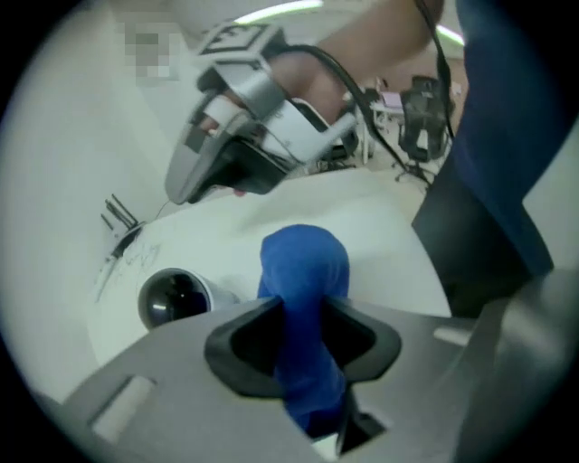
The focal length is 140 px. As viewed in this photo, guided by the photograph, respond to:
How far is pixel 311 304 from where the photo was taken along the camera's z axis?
9.5 cm

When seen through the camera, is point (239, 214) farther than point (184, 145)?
Yes

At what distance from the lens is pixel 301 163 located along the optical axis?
3.98 inches

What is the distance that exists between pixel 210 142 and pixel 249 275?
6.39 inches

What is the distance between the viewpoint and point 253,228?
241mm

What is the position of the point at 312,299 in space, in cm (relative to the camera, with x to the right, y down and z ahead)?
(1.3, 5.3, 9.6)

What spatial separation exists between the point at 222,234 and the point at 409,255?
1.028 feet

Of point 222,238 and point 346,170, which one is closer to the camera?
point 222,238

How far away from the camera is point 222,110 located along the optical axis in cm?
7.3

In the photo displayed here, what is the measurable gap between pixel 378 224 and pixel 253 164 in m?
0.182

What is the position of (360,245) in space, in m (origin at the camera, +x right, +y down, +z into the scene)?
(0.087, 0.021, 0.170)

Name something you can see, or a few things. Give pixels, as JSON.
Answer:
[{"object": "blue cloth", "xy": [303, 267]}]

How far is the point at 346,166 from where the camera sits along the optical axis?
1.578 m

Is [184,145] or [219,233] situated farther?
[219,233]

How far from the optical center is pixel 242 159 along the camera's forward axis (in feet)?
0.359

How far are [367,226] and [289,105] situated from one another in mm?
177

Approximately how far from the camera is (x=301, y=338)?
3.50 inches

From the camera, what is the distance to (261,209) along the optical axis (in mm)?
274
